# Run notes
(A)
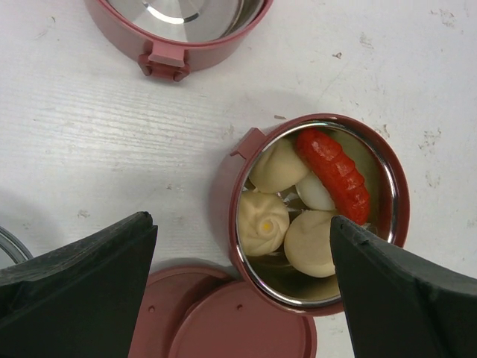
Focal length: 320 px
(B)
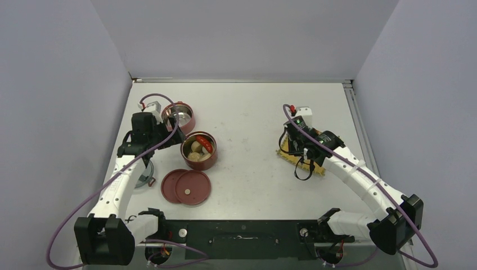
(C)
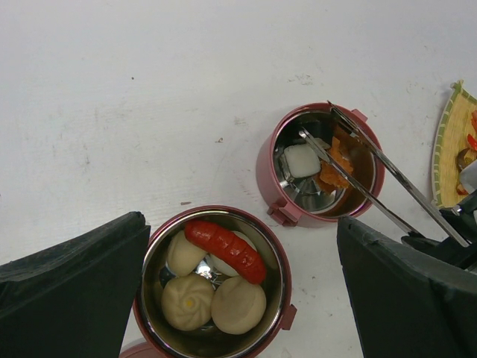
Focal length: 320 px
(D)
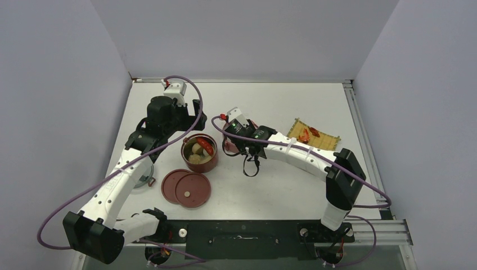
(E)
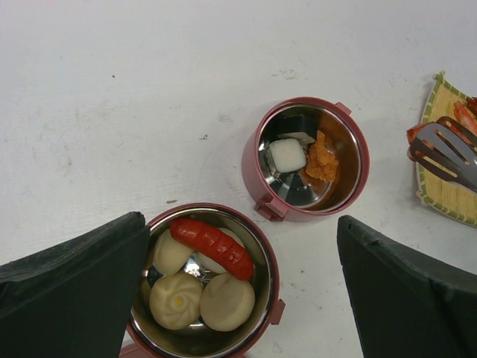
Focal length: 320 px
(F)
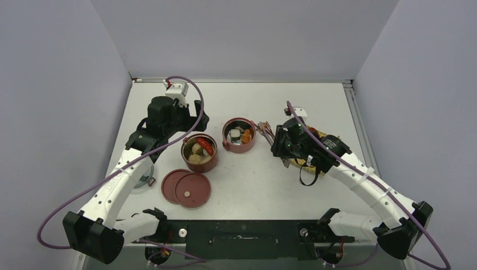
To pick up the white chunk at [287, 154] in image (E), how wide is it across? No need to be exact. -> roughly 4 centimetres
